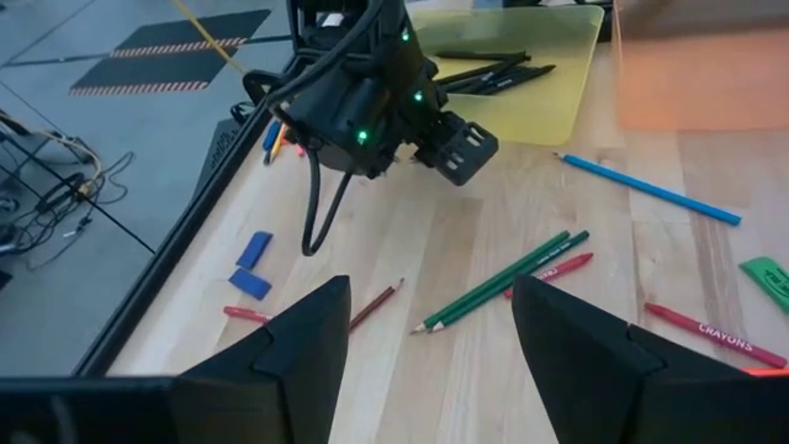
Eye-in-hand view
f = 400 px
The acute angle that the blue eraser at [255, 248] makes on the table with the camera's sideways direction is 69 degrees.
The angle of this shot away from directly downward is 40 degrees.
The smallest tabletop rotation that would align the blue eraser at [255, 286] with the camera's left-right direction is 32 degrees.
